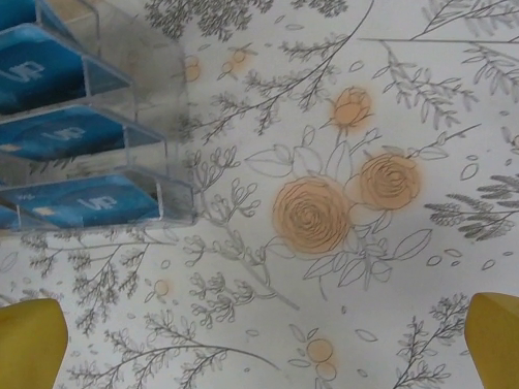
To tow the card at pixel (96, 201) further from the centre of the photo, which side of it should the rope be tied to, right or left?
1: right
2: left
2: left
Which direction, right or left, should a viewer glance to move from the orange rose at pixel (312, 206) over to the card at pixel (96, 201) in this picture?
1: right
2: left
2: left
